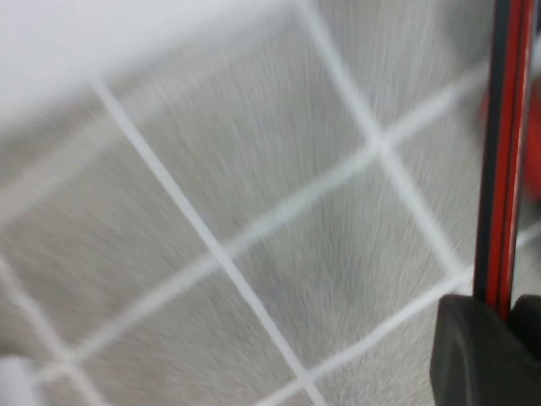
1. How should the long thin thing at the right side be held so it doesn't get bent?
Gently, without squeezing too hard
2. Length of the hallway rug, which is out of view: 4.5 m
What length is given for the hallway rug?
4.5 m
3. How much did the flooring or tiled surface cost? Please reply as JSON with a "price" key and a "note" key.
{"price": null, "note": "The photo can't tell what it cost."}
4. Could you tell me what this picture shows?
A close, partly blurry view of a grey surface crossed by pale lines, with a slim black and red object at the right above a dark gripper tip.
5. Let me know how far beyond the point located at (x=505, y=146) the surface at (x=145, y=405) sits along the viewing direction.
The gap is 0.057 meters.
